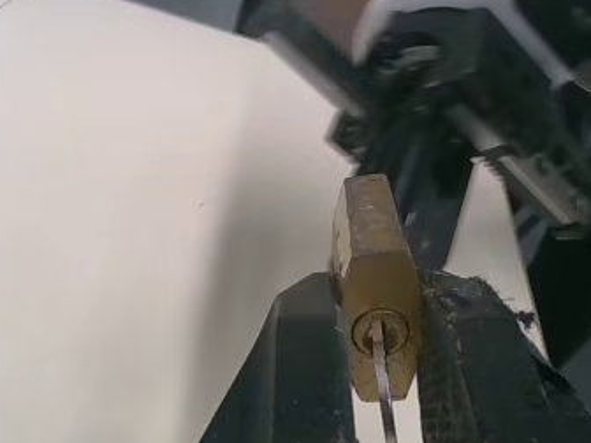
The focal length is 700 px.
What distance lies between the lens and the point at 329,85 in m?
0.202

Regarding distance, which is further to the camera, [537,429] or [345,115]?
[345,115]

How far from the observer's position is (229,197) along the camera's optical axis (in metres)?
0.451

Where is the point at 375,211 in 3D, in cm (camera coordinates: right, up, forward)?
(1.2, 0.1, 10.6)

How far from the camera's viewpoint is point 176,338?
348mm

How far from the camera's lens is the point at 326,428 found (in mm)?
64

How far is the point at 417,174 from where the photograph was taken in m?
0.191

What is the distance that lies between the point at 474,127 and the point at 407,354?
0.379 ft

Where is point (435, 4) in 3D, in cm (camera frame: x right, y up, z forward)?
(3.9, 6.1, 19.5)

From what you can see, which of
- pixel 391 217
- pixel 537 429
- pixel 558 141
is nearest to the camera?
pixel 537 429

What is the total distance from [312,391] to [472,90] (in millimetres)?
131

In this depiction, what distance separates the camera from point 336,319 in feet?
0.264

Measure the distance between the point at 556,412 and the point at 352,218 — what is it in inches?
1.78

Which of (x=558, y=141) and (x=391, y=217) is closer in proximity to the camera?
(x=391, y=217)

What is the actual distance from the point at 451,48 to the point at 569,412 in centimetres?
13.6

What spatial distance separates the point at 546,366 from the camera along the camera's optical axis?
72 millimetres

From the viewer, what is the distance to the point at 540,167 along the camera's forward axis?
20.7 centimetres

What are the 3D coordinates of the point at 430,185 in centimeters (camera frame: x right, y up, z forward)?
(3.9, 1.0, 19.9)

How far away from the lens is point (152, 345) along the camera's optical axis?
0.341 m

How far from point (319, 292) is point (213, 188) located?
37.3 centimetres

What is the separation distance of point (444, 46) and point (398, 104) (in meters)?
0.020

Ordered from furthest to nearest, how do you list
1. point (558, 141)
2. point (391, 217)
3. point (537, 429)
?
point (558, 141) > point (391, 217) > point (537, 429)
